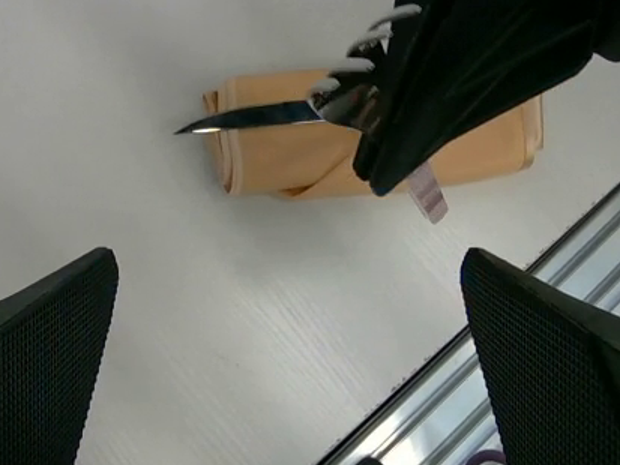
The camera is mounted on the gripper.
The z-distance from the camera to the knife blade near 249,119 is forty-three centimetres.
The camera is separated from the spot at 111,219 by forty-two centimetres.
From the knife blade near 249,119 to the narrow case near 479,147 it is eighteen centimetres.
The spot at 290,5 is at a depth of forty-seven centimetres.
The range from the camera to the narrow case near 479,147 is forty-five centimetres.
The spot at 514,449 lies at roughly twelve centimetres from the camera.
